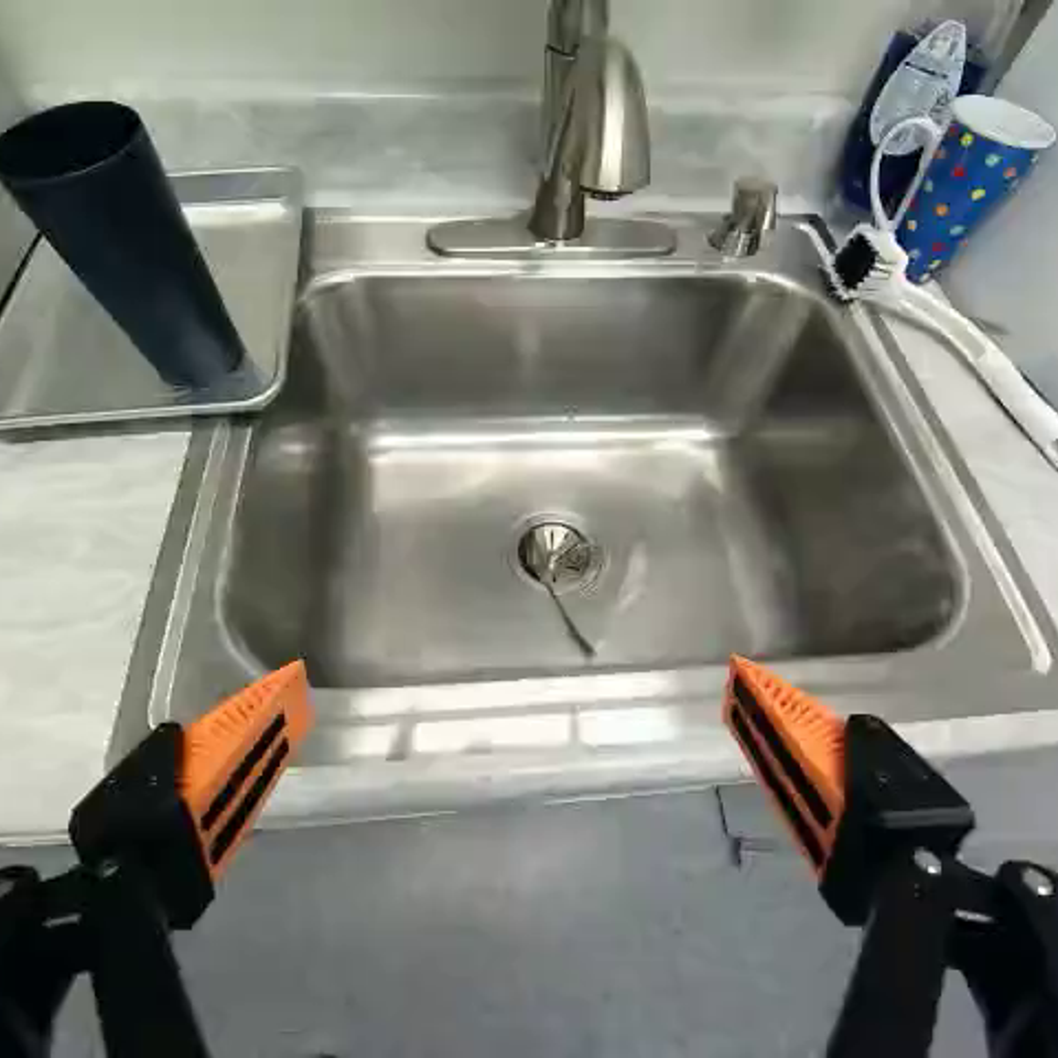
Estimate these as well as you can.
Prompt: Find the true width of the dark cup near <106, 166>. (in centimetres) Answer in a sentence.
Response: Measured across, the dark cup near <106, 166> comes to 7.7 centimeters.

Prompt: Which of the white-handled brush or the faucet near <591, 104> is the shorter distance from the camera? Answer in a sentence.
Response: In the comparison between the white-handled brush and the faucet near <591, 104>, the closer to the camera is the faucet.

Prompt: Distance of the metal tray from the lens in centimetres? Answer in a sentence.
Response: The camera is separated from the metal tray by 43.7 centimeters.

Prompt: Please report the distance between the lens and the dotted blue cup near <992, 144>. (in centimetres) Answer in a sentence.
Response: Relative to the camera, the dotted blue cup near <992, 144> sits at a depth of 42.1 centimeters.

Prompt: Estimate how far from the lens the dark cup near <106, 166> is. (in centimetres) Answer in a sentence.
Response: The camera sees the dark cup near <106, 166> at a depth of 28.4 centimeters.

